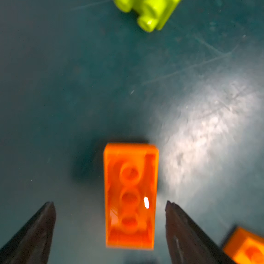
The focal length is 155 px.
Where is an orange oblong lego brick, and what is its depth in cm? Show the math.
Position in the image: (130, 195)
Edge pixels: (104, 195), (156, 197)
Apparent size = sqrt((156 - 104)^2 + (197 - 195)^2) = 52 px
Actual size: about 3.1 cm
Distance = focal length * actual size / apparent size = 155 * 3.1 / 52 = 9.2 cm
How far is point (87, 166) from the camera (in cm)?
10.9
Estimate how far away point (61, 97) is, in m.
0.100
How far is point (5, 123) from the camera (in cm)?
10.7
